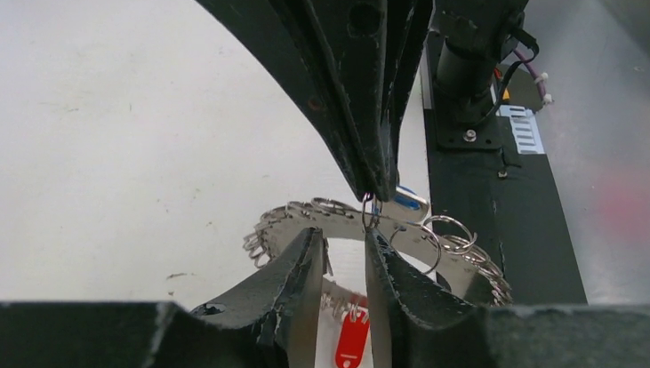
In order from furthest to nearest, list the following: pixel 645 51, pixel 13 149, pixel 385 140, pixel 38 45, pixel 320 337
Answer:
pixel 38 45 → pixel 645 51 → pixel 13 149 → pixel 320 337 → pixel 385 140

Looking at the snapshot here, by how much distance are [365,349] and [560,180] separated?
0.862 feet

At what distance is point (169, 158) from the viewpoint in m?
0.424

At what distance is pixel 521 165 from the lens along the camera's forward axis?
15.51 inches

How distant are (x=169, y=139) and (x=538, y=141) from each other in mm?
407

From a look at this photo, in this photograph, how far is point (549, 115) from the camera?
1.416 ft

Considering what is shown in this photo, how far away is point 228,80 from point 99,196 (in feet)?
0.643

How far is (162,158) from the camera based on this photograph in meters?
0.424

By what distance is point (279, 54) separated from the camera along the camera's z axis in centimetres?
10.6

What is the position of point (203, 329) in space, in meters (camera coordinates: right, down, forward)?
(-0.011, 0.014, 0.037)

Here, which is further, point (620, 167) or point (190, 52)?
point (190, 52)

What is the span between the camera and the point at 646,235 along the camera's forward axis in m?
0.347

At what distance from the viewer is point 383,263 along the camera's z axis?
0.339 ft

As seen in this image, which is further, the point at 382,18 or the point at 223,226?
the point at 223,226

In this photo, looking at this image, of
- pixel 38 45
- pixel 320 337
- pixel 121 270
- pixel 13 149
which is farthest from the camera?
pixel 38 45

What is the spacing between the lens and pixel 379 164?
0.443 ft

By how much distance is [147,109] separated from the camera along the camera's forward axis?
1.519 feet

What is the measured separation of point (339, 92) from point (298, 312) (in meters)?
0.067

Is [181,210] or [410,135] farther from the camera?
[410,135]

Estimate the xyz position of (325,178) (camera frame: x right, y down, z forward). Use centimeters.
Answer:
(0.2, -0.5, 39.9)

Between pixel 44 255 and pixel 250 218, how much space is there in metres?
0.192

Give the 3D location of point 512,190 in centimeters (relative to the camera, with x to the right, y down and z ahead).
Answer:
(19.0, 0.6, 38.0)

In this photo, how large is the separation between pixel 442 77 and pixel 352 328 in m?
0.287
